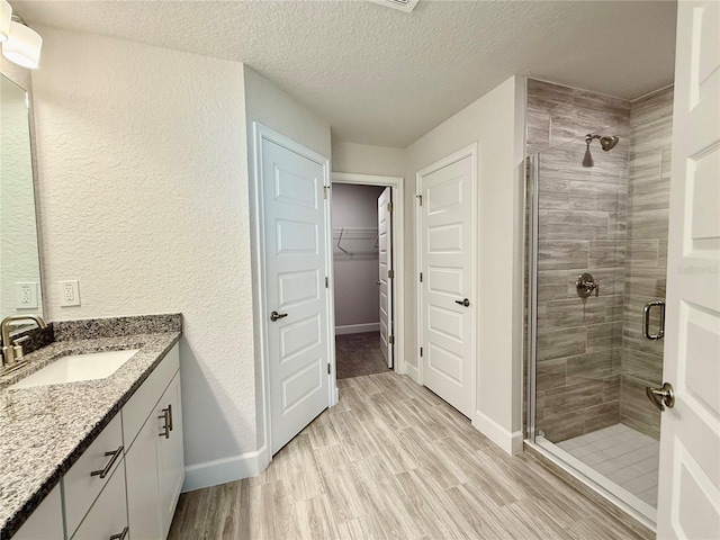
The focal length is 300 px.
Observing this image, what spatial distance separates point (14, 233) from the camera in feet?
4.31

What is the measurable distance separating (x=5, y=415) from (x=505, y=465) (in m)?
2.31

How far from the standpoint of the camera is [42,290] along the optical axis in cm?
143

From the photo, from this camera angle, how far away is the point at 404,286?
321cm

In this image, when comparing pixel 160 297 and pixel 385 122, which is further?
pixel 385 122

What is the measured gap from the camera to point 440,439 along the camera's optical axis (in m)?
2.13

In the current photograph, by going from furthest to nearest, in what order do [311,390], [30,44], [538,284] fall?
[311,390] → [538,284] → [30,44]

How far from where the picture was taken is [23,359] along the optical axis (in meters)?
1.22

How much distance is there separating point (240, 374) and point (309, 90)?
189 cm

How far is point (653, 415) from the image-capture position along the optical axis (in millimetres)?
2086

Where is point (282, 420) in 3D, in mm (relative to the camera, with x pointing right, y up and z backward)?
(-530, -1034, -2037)

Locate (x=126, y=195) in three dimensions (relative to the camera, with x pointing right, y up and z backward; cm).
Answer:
(-121, 39, -154)

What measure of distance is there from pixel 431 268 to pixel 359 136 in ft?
4.72

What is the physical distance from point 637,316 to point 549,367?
2.52 feet

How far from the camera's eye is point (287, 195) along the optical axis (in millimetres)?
2062

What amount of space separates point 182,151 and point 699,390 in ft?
7.24

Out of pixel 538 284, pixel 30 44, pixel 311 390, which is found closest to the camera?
pixel 30 44

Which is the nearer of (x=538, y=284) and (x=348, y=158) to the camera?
(x=538, y=284)

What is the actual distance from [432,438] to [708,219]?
2004 millimetres

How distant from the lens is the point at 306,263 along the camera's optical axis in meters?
2.27

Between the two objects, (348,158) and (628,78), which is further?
(348,158)

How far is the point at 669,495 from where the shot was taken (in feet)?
2.70

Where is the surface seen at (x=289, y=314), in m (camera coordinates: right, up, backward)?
(-0.50, -0.32, -2.10)
